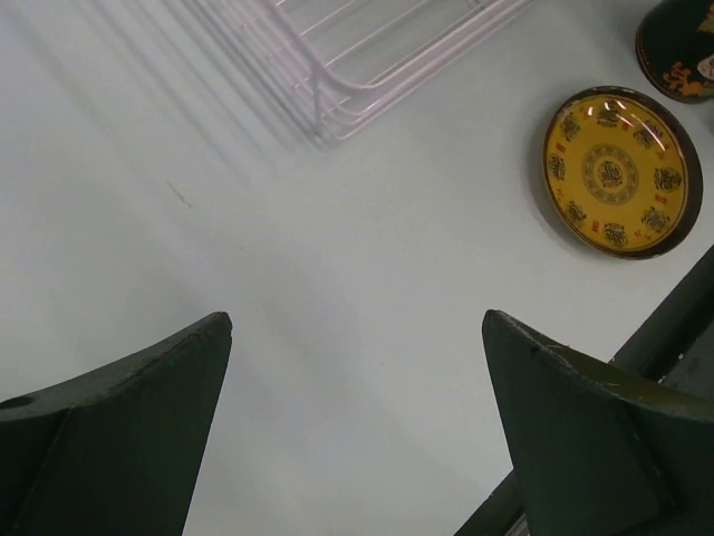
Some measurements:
If only the mug can be moved, which way, left or right, should it go in the camera image to line up with the gripper?

left

Is the yellow round saucer seen at (620, 161) closer to the left or right edge of the photo?

right

Swinging the camera right or left: which one points it more away from the yellow round saucer seen at (620, 161)?

left

A crop window starts centred on the image; to move it farther from the mug, should it slide right or left?

left

